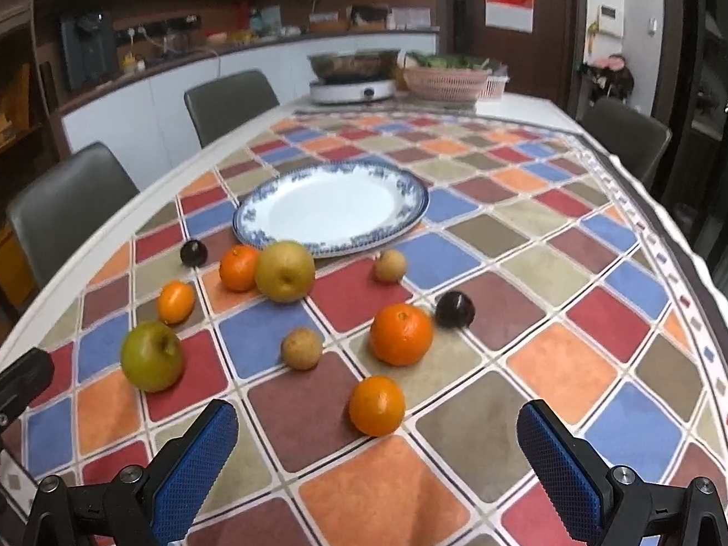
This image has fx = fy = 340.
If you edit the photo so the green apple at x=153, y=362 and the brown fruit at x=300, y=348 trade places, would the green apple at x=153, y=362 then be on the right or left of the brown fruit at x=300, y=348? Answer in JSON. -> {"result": "right"}
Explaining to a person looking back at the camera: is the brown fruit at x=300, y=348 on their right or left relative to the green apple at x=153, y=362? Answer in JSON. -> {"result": "left"}
